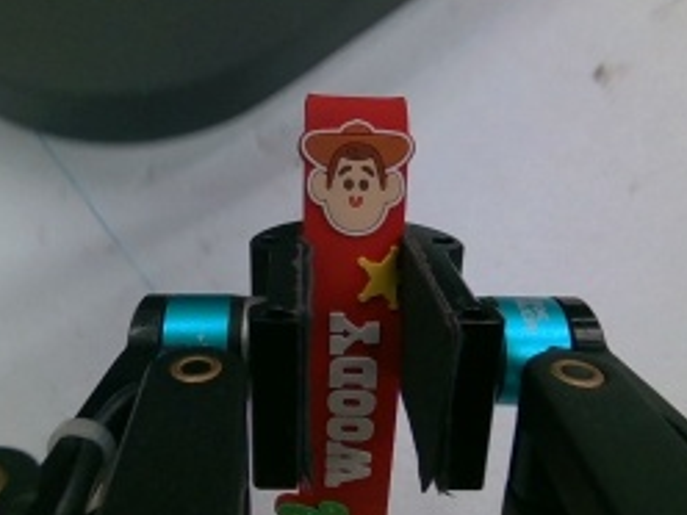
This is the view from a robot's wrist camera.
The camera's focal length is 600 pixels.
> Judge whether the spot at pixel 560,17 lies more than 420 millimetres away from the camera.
no
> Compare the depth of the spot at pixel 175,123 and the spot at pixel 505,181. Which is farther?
I think the spot at pixel 505,181.
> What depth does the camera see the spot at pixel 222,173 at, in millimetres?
The camera is 184 millimetres from the spot at pixel 222,173.
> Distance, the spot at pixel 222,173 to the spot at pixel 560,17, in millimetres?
I get 139 millimetres.
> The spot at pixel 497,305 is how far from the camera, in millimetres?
The spot at pixel 497,305 sits about 83 millimetres away.
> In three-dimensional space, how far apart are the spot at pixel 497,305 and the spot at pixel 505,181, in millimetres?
Best guess: 127 millimetres.
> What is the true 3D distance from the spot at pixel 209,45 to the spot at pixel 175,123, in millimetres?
Just about 36 millimetres.
